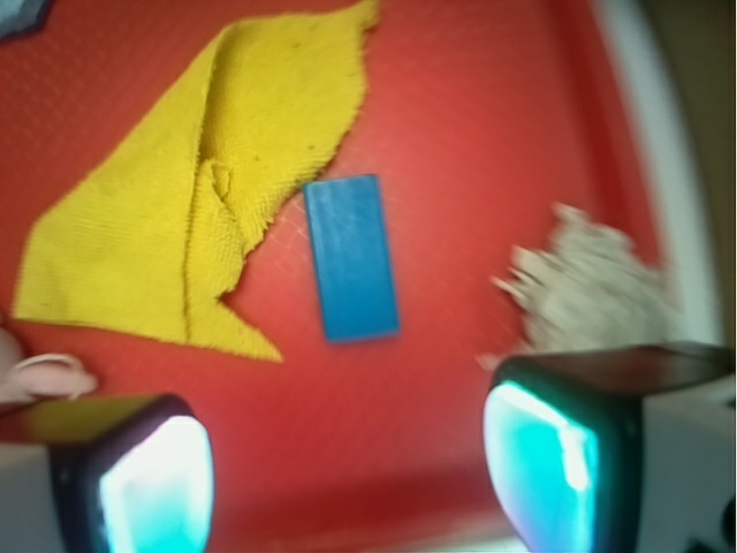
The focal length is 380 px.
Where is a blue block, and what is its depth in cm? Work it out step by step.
Location: (351, 257)
Edge pixels: (340, 179), (364, 340)
Apparent size = sqrt((364 - 340)^2 + (340 - 179)^2) = 163 px
Physical size: about 6.2 cm
Distance from the camera = focal length * physical size / apparent size = 380 * 6.2 / 163 = 14.5 cm
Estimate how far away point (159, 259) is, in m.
0.142
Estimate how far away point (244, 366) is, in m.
0.158
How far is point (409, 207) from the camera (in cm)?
16.0
